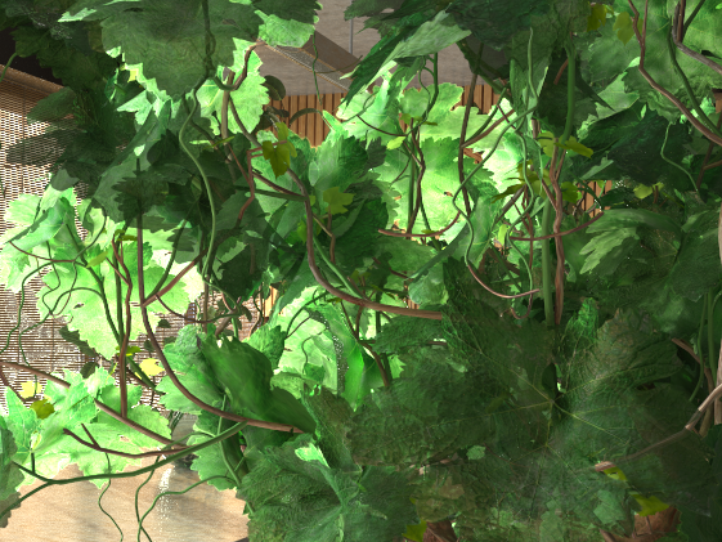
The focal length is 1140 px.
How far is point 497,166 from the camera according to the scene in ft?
3.38

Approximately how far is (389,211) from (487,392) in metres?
0.38

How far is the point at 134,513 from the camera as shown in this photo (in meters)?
3.48

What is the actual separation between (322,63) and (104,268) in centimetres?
522

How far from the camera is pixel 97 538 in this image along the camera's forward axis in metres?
3.04

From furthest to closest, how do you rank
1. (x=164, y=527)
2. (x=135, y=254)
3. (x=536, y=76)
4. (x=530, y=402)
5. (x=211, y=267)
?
(x=164, y=527) → (x=135, y=254) → (x=211, y=267) → (x=536, y=76) → (x=530, y=402)

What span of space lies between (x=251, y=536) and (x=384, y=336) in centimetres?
19

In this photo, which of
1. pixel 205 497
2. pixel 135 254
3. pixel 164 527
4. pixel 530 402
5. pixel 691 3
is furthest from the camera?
pixel 205 497

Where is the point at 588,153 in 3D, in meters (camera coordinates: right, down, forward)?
(0.11, -0.05, 0.53)

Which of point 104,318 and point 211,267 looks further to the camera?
point 104,318

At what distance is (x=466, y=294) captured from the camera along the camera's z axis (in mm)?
646

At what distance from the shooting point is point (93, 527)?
127 inches

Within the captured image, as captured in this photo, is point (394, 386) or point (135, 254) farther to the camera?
point (135, 254)

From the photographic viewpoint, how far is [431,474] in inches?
14.6

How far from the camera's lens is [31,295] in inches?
298

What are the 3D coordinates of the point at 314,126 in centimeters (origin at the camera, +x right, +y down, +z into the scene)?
(-39, -121, 968)

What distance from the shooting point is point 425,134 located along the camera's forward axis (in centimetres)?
93

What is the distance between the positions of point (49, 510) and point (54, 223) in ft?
9.49

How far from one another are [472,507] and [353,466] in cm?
13

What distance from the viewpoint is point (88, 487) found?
13.2 feet

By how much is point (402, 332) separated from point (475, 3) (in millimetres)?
234

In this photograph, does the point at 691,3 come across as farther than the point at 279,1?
Yes

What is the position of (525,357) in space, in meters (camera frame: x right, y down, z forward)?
(0.06, 0.03, 0.39)
